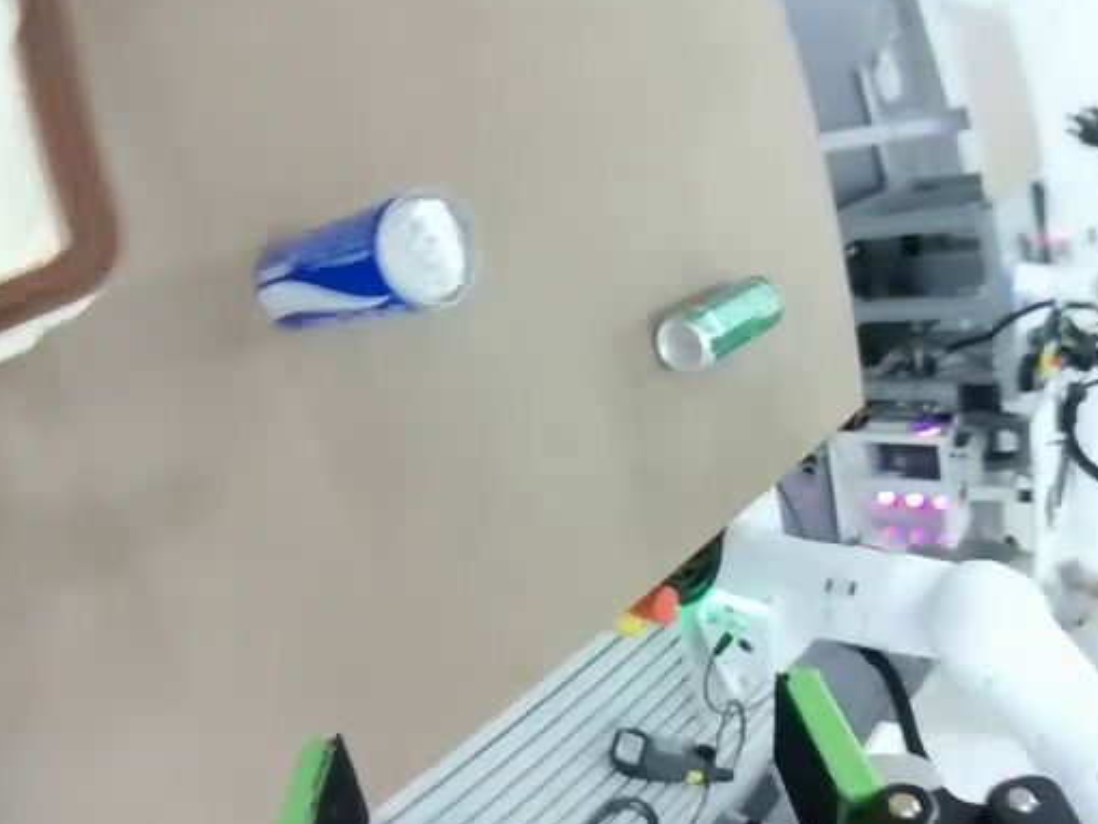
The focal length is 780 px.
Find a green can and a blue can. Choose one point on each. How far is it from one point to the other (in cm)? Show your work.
Green can: at (719, 324), depth ≈ 60.5 cm
Blue can: at (361, 264), depth ≈ 32.0 cm
Difference across the image ≈ 23.2 cm
Depth difference = 60.5 - 32.0 = 28.5 cm
Distance = √(difference across the image² + depth difference²) = √(23.2² + 28.5²) = 36.7 cm
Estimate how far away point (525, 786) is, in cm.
75.8
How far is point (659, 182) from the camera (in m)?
0.618
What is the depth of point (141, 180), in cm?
35.5
